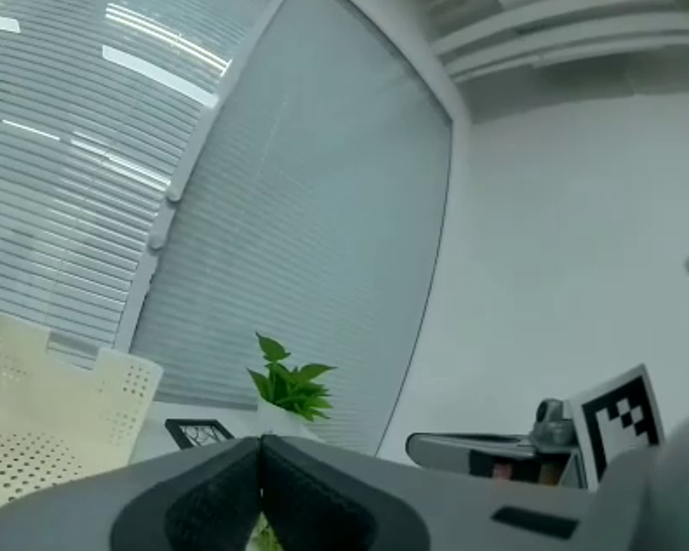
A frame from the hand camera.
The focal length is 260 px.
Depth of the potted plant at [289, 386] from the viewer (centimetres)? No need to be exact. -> That's 46 centimetres.
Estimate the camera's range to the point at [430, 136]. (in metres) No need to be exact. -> Roughly 1.29 metres.
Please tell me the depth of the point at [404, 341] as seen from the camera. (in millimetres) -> It's about 1118 millimetres away.
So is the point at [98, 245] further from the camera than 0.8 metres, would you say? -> no
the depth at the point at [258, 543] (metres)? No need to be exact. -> 0.18 metres or so.
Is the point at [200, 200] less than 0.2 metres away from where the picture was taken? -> no
